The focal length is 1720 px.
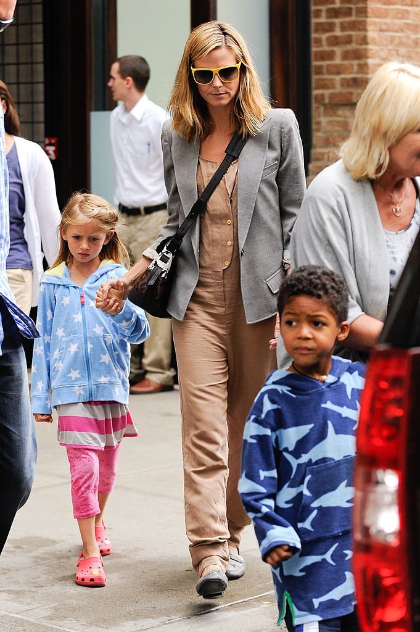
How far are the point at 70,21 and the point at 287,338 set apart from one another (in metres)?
8.89

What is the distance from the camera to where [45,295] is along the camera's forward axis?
23.1 ft

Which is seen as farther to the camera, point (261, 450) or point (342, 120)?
point (342, 120)

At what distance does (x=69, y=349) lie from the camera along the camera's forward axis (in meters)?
6.88

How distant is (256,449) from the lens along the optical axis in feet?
14.8

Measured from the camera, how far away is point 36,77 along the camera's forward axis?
1483 centimetres

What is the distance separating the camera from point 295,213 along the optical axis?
6.57m

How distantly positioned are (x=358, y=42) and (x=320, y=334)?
8.29 m

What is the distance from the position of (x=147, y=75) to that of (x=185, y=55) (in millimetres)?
5781

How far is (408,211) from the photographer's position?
5.30 metres

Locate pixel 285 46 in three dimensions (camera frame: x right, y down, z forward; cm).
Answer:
(57, -204, 1298)

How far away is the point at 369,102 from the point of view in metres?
5.11

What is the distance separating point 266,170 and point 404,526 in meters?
3.61

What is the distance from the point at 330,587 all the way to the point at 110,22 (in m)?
8.93

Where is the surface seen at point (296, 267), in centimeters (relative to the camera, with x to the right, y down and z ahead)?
(27, -15, 530)

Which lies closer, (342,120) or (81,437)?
(81,437)

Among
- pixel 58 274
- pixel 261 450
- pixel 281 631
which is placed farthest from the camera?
pixel 58 274

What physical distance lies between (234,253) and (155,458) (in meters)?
3.39

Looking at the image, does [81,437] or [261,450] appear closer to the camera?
[261,450]

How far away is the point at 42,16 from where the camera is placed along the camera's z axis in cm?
1426

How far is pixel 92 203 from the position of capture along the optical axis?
6.98 m

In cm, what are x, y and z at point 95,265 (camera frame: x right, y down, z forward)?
(-47, -21, 714)

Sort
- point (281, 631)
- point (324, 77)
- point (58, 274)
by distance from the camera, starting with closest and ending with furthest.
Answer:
1. point (281, 631)
2. point (58, 274)
3. point (324, 77)
